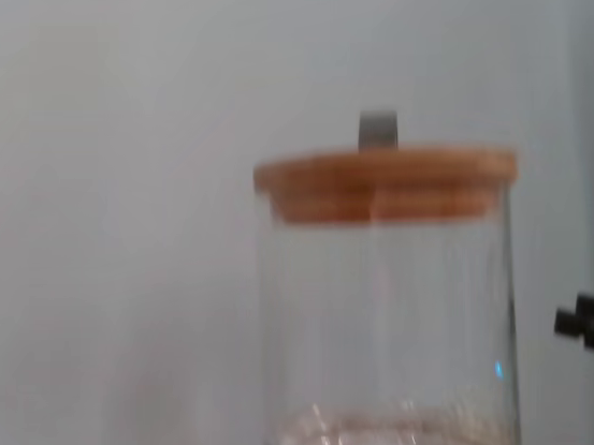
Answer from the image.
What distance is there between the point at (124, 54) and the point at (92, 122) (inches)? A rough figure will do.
2 inches

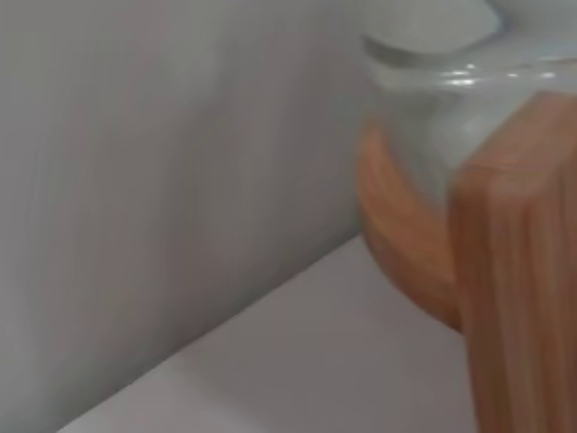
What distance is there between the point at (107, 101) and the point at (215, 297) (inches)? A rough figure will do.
4 inches

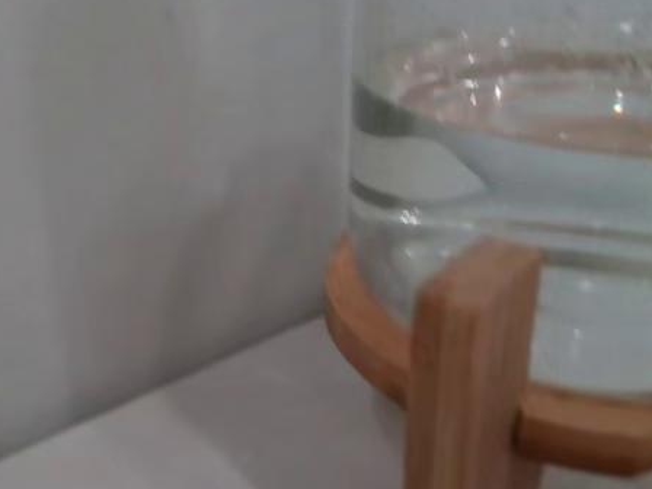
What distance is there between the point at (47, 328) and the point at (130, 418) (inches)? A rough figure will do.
2 inches

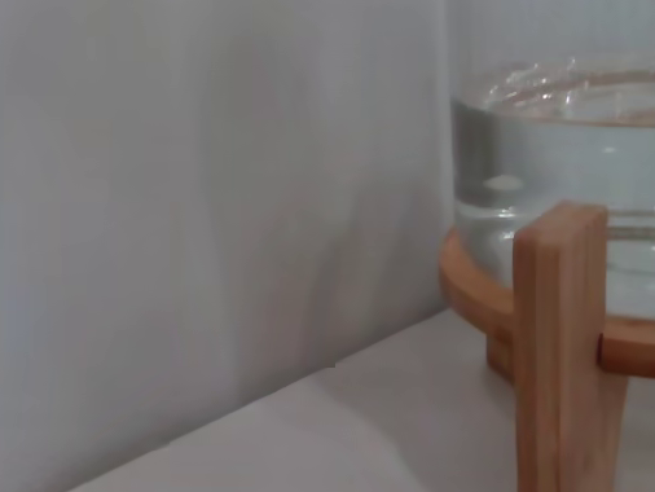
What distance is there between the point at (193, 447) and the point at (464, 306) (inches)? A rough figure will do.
7 inches

